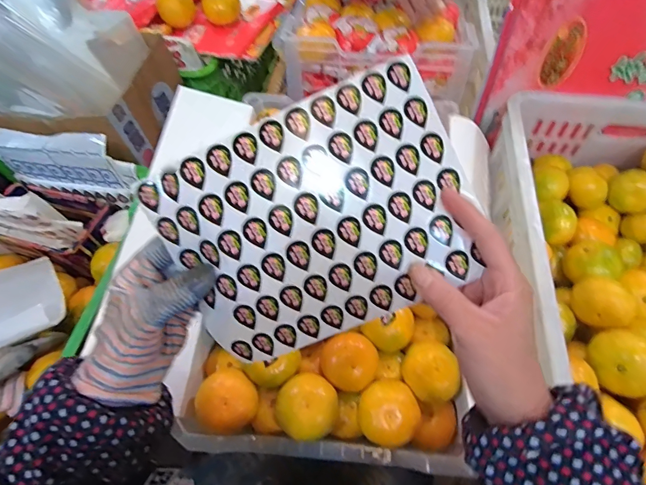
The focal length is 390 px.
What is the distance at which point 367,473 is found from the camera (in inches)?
24.58

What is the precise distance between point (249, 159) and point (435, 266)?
156mm

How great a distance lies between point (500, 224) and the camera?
0.607 metres

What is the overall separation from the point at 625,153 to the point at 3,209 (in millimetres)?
1007

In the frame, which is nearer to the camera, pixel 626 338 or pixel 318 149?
pixel 318 149

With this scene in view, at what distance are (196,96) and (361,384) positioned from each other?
0.515 metres

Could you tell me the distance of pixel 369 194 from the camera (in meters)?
0.279

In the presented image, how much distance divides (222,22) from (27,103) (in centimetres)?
41.3

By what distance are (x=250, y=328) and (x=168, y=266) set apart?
81mm

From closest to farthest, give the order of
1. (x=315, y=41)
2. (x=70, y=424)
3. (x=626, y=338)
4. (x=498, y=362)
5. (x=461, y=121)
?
1. (x=498, y=362)
2. (x=70, y=424)
3. (x=626, y=338)
4. (x=461, y=121)
5. (x=315, y=41)

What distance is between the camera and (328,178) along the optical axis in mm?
277

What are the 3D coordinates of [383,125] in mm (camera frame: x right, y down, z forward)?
(44, -85, 276)

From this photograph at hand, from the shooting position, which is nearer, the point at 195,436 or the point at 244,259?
the point at 244,259

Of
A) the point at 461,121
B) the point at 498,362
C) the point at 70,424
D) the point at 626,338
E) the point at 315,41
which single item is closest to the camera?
the point at 498,362

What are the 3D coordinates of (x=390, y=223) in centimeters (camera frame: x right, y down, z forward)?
(5.0, -1.4, 28.1)

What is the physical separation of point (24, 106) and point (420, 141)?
669 mm

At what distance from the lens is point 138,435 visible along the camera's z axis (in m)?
0.298

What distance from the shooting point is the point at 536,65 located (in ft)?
1.855

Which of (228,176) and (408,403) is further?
(408,403)

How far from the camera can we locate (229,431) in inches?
17.67

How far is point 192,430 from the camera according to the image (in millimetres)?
448

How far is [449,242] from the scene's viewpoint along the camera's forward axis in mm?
282

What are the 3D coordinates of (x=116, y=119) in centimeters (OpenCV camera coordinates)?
(-32.5, -19.6, 62.5)
